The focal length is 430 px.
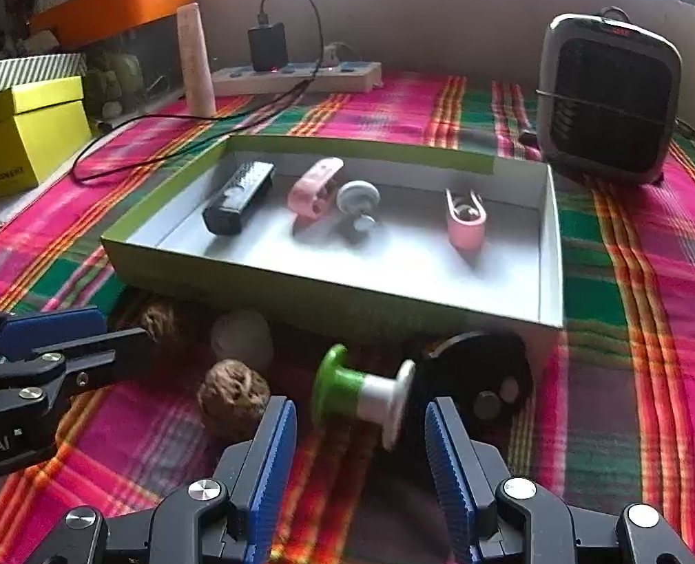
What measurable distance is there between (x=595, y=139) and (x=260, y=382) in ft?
0.986

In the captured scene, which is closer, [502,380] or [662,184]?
[502,380]

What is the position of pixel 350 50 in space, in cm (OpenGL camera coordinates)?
(0.2, 33.5, -54.8)

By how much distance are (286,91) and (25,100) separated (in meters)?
0.332

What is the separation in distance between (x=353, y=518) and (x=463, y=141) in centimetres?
32.2

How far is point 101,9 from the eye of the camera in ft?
1.445

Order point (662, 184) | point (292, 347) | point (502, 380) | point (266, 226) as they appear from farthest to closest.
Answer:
point (662, 184) → point (266, 226) → point (292, 347) → point (502, 380)

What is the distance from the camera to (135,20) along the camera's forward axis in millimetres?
465

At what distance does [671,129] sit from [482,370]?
0.274 metres

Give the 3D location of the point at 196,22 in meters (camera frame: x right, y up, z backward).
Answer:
(-0.169, 0.293, -0.389)

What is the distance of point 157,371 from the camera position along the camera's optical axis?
0.187 meters

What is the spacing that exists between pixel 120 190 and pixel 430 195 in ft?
0.894

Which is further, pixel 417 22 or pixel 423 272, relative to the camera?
pixel 417 22

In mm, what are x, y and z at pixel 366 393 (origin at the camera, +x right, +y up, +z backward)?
(6, -39, -145)

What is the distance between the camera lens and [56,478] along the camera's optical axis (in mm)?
142

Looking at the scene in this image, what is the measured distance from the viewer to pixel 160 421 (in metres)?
0.166

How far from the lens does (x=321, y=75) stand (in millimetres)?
483

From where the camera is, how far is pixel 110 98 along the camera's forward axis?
0.551 m

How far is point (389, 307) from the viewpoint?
0.167 meters

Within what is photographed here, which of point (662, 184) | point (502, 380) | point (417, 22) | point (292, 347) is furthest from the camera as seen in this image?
point (417, 22)

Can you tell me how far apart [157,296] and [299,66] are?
17.17 inches

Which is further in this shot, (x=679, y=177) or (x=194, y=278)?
(x=679, y=177)

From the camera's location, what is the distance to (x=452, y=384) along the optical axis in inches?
5.81
